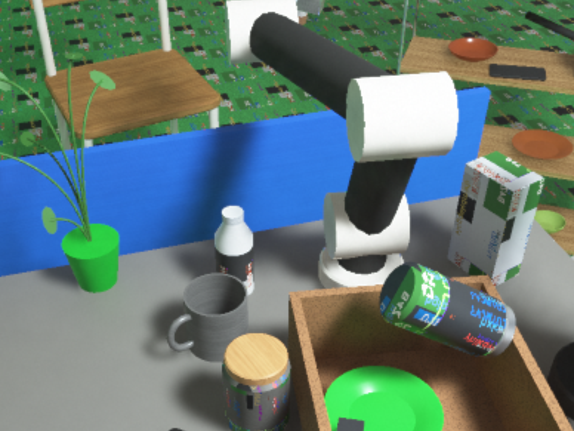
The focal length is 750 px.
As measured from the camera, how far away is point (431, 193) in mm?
1482

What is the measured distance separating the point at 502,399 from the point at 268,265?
0.41 m

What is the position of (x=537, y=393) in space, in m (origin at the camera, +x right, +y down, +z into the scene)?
(0.275, 0.196, 0.833)

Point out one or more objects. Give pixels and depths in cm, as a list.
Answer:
- plate (386, 411): 94.2 cm
- box (494, 216): 108.3 cm

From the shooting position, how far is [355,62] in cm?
95.2

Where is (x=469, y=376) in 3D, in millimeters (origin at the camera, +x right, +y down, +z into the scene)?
(241, 214, 996)

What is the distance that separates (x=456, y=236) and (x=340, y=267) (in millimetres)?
187

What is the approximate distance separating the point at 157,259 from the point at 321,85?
16.00 inches

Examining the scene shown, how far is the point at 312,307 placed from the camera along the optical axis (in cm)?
95.7

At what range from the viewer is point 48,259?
1.30 metres

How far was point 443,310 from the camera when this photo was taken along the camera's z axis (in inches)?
33.20

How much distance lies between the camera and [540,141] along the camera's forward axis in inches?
92.49

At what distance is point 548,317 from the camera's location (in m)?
1.09

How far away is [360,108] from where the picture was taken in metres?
0.86
